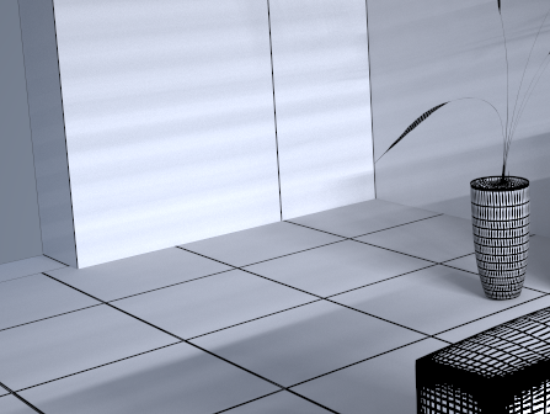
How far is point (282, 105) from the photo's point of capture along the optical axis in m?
5.31

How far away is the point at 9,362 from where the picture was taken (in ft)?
12.4

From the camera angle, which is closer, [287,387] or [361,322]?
[287,387]

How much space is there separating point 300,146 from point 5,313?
173 centimetres

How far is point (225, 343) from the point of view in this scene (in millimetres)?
3799

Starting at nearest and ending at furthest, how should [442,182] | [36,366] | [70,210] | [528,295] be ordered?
[36,366]
[528,295]
[70,210]
[442,182]

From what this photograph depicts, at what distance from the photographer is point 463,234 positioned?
4920 millimetres

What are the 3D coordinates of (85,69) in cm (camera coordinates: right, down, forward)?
(-80, -59, 471)

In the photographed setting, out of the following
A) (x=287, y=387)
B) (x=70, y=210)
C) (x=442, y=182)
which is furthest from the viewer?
(x=442, y=182)

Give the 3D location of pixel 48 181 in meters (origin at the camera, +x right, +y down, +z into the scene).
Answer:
(-0.99, -0.12, 4.94)

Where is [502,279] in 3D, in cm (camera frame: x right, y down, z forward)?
(83, 26, 392)

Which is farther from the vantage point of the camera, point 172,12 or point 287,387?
point 172,12

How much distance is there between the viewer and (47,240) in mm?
5066

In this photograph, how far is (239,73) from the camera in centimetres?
514

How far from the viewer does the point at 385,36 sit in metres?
5.43

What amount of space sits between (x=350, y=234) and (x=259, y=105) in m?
0.77

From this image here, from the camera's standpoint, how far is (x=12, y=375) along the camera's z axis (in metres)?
3.68

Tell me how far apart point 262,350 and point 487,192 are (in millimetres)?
967

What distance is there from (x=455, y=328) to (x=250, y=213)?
177 cm

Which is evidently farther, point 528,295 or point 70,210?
point 70,210

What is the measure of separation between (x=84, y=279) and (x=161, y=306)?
0.57m

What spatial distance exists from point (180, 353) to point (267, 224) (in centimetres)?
169

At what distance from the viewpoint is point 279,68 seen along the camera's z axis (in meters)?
5.27
